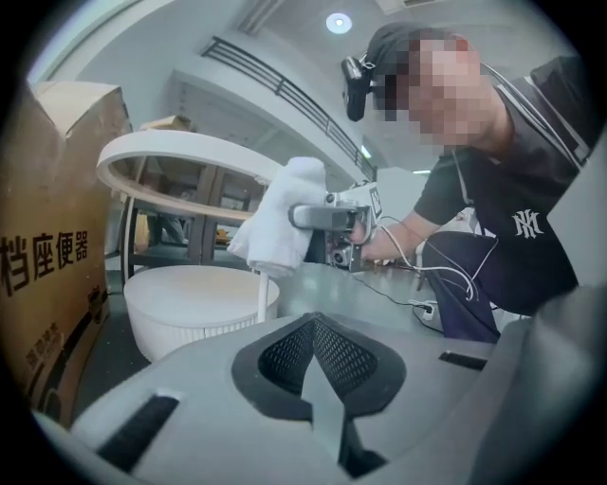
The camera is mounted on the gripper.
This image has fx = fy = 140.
the camera and the surface at (335, 197) less than 40 cm apart? True or false?
true

Depth reading at the surface at (301, 350)? A rough figure will do.
about 9 cm

Estimate the camera's range to the surface at (381, 351). A rough figure will do.
about 6 cm

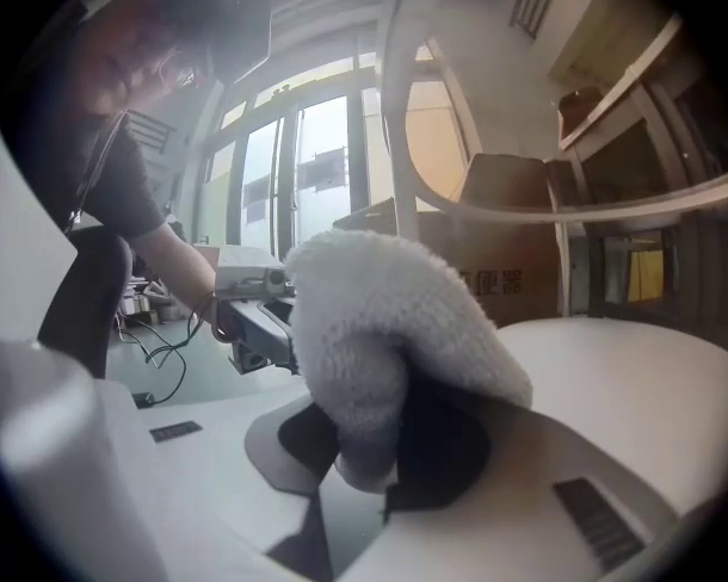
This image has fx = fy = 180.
the camera and the surface at (387, 382) less than 3.2 cm apart? True or false?
false

Depth reading at the cloth at pixel (390, 328)? A rough figure will do.
about 7 cm

Estimate the camera's range to the surface at (339, 428). A rough figure will do.
about 7 cm

